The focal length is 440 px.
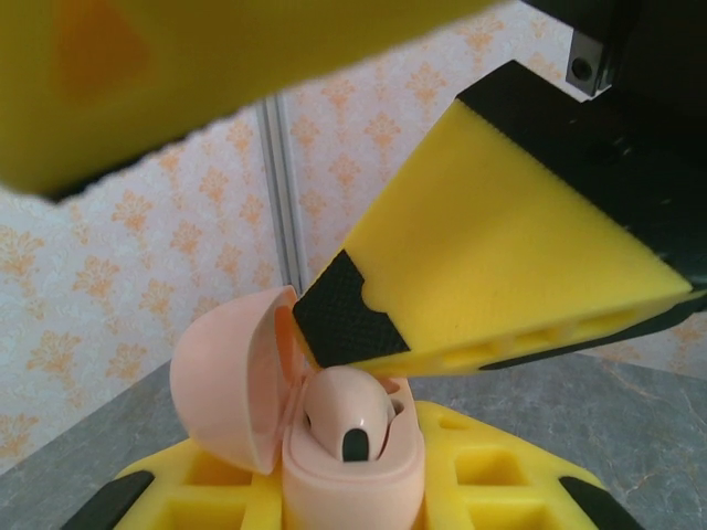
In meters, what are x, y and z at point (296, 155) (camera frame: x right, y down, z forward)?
(-0.089, -0.191, 0.749)

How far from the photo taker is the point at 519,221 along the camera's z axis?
76 mm

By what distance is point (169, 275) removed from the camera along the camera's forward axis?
0.62 metres

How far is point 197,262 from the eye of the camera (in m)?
0.66

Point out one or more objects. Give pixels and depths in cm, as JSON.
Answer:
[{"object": "pale pink charging case", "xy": [351, 477], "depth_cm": 5.2}]

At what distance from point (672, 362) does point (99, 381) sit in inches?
29.58

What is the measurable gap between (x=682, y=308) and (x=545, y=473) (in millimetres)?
38

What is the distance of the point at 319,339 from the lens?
0.08 meters

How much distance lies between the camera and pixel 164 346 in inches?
24.56

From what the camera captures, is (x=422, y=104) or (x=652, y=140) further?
(x=422, y=104)

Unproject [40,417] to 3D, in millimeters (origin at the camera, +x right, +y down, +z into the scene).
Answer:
(-349, 172, 488)

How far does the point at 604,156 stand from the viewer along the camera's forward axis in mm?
77

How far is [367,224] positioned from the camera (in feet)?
0.27

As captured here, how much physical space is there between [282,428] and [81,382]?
570mm

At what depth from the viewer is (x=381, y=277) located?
7.8 centimetres

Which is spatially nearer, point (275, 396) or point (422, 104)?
point (275, 396)

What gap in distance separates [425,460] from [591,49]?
0.09 m

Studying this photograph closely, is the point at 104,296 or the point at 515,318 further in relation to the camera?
the point at 104,296
